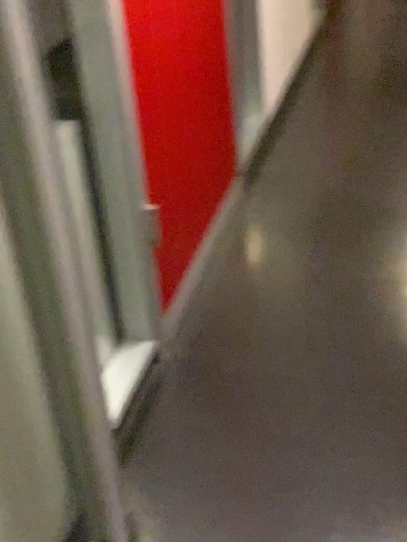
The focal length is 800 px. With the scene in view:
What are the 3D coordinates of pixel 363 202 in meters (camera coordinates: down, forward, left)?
(-0.25, 2.97, -0.59)

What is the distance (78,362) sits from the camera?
147 centimetres

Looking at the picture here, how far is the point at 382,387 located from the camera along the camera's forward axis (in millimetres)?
2154

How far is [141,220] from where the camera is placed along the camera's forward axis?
6.67 ft

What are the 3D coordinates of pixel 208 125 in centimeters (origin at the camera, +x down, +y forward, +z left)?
(-44, 239, -1)

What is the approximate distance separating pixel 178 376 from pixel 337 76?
240cm

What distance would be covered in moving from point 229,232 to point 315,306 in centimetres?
53

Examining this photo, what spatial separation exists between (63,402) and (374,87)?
2.85 meters

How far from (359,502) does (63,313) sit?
86cm

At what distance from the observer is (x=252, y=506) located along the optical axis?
6.09 feet

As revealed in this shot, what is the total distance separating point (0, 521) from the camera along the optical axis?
55.7 inches

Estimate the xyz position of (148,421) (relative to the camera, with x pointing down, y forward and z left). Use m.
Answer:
(0.39, 2.10, 0.14)

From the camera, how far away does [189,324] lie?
2.42 metres

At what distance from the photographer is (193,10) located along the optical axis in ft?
7.11

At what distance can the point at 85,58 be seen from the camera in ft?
5.94

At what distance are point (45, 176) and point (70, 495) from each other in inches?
30.2

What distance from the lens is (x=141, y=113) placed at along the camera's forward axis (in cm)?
190
